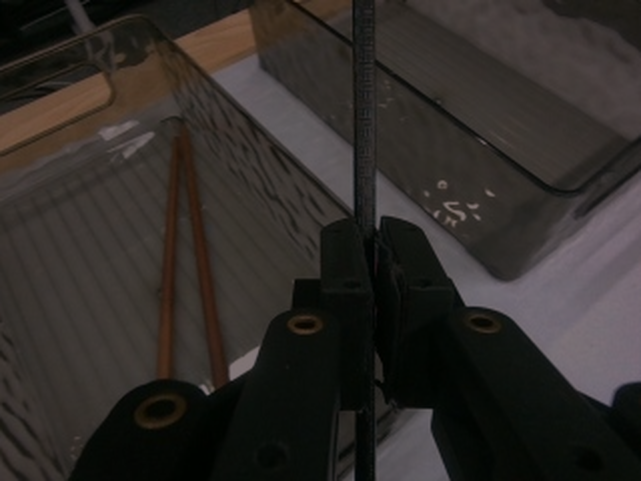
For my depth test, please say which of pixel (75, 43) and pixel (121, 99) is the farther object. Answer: pixel (121, 99)
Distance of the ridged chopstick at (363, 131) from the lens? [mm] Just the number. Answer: 106
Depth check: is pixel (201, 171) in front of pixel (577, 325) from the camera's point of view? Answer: No.
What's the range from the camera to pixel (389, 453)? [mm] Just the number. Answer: 191
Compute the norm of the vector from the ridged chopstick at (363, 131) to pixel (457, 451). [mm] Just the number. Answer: 72
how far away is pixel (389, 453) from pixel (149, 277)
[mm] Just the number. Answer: 156
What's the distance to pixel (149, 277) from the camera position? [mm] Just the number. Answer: 245
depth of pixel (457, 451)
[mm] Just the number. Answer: 68
